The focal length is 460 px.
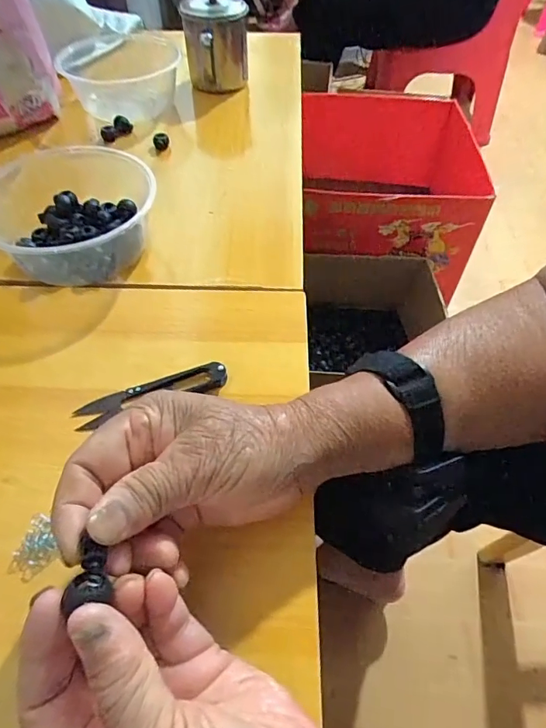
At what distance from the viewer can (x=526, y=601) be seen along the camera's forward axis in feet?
2.285

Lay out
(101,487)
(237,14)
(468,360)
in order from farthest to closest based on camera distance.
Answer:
(237,14) → (468,360) → (101,487)

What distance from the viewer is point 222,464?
0.205 meters

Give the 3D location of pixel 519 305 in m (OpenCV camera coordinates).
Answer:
(0.150, -0.036, 0.281)

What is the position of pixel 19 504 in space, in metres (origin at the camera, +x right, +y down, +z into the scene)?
(-0.150, 0.083, 0.272)

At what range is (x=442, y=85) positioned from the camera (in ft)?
4.810

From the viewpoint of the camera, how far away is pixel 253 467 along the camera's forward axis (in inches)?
8.35

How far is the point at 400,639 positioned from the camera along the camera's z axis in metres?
0.674

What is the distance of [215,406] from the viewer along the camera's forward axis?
223 mm

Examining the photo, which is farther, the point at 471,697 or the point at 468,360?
the point at 471,697

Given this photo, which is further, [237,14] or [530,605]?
[530,605]

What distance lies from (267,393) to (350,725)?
0.558 m

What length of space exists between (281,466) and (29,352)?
0.226 metres

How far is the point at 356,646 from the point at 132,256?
2.047ft

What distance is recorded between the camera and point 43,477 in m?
0.282

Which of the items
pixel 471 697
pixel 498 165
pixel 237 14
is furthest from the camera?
pixel 498 165

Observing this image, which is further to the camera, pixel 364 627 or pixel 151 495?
pixel 364 627

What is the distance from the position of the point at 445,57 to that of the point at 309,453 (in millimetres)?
1558

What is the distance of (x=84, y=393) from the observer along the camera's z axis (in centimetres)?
31.8

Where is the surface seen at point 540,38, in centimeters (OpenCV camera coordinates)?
(115.0, -140.0, 197.9)

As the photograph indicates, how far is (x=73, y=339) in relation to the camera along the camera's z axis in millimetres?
346

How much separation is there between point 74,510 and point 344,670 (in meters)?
0.623

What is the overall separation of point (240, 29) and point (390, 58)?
105.6cm
